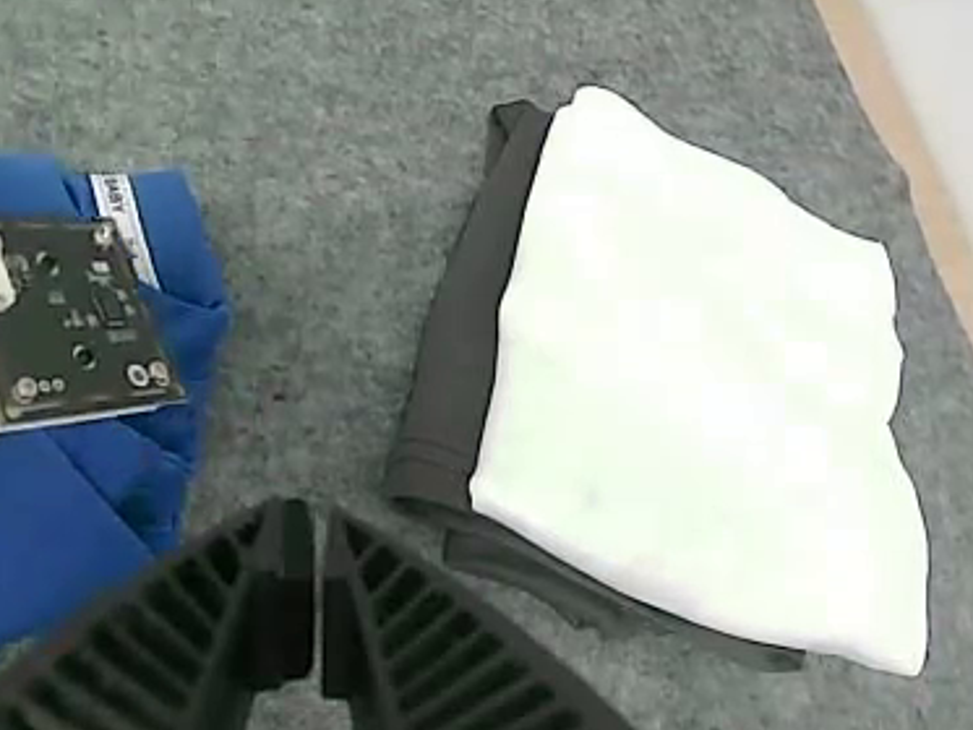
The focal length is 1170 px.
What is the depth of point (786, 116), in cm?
50.7
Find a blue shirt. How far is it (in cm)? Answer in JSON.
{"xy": [32, 527], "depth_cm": 28.7}
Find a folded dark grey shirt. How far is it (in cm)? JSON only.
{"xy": [447, 371], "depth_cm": 36.7}
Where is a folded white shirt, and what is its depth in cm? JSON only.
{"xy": [682, 371], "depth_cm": 37.7}
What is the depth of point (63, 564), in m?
0.292
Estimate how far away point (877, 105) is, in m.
0.534
